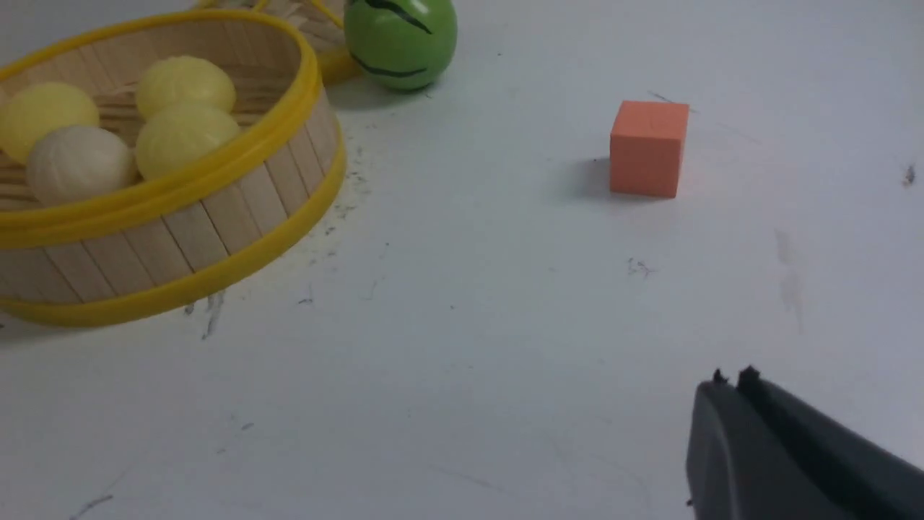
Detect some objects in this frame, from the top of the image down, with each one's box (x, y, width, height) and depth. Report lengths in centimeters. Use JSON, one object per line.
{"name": "round wooden basket", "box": [0, 10, 346, 316], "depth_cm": 31.2}
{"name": "yellow ball", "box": [136, 56, 100, 64], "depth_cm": 38.8}
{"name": "yellow ball", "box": [0, 82, 100, 83], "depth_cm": 38.3}
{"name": "orange block", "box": [610, 101, 79, 97], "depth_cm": 32.1}
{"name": "yellow ball", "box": [136, 103, 104, 78], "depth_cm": 34.2}
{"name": "beige ball", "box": [27, 126, 110, 80], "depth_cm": 33.5}

